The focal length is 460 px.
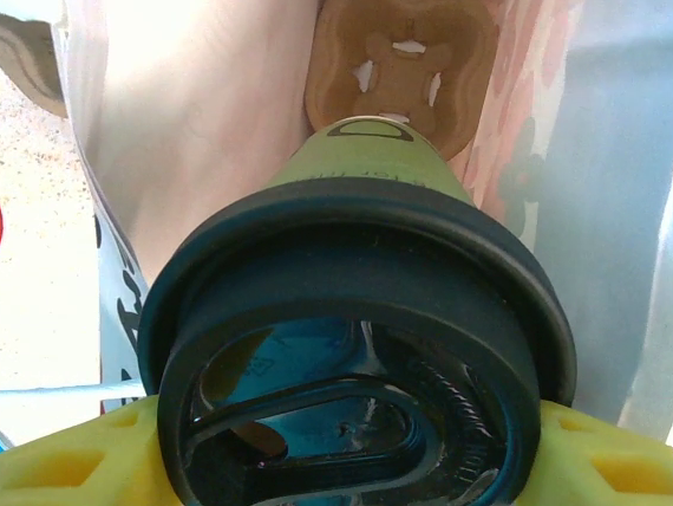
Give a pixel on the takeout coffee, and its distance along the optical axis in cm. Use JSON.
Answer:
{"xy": [353, 329], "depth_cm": 7.4}

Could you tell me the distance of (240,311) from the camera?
0.068 metres

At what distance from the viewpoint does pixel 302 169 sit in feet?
0.315

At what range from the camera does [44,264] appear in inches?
14.83

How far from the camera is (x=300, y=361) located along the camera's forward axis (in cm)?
7.9

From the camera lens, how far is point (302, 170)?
0.096m

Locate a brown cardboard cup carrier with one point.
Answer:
[406, 63]

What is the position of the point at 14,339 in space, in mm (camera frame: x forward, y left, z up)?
(398, 281, -76)

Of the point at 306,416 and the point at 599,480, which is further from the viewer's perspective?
the point at 306,416

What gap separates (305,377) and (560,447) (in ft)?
0.141

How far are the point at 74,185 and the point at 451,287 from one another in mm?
366

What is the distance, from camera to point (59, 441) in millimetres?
73

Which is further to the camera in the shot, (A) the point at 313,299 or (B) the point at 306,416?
(B) the point at 306,416

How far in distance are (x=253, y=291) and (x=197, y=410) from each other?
0.027 m

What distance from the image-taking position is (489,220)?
0.079 metres

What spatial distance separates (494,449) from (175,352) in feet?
0.188

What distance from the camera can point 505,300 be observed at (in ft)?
0.261

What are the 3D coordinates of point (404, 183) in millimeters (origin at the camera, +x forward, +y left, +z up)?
(77, -11, 12)
